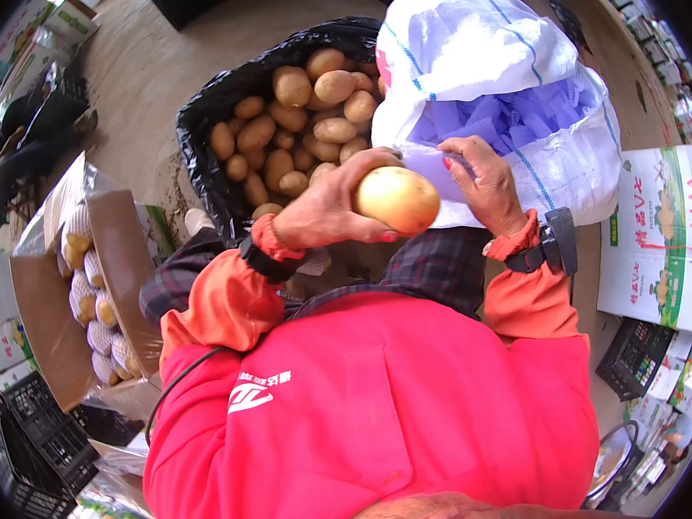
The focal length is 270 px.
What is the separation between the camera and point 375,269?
721 millimetres

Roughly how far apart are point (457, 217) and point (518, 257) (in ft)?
0.51

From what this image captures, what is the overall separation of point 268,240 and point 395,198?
118mm

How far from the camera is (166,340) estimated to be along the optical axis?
22.8 centimetres

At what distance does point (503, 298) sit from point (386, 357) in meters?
0.17

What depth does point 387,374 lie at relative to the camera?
0.19 meters

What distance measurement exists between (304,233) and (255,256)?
53 millimetres

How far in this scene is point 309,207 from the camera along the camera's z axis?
0.23 meters

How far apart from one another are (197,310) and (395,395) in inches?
8.14

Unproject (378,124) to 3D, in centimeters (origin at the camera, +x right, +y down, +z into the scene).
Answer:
(4.1, -16.8, 30.0)

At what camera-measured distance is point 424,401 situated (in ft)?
0.54

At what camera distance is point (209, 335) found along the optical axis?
0.759 feet

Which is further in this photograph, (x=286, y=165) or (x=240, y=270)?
(x=286, y=165)

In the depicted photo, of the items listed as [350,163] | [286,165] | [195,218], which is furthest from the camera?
[195,218]

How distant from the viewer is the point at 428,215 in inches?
8.59

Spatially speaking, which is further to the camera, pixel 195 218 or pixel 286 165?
pixel 195 218

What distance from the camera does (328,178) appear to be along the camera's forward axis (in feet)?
0.76

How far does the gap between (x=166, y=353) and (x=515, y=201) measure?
401 millimetres

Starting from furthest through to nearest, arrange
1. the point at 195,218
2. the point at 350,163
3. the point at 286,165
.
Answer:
the point at 195,218
the point at 286,165
the point at 350,163

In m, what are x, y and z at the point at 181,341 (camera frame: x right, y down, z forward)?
(-0.171, 0.086, 0.230)

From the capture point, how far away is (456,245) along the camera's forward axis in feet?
1.35

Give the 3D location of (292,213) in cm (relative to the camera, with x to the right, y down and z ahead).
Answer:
(-4.9, -4.2, 23.9)

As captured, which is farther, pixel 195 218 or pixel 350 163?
pixel 195 218
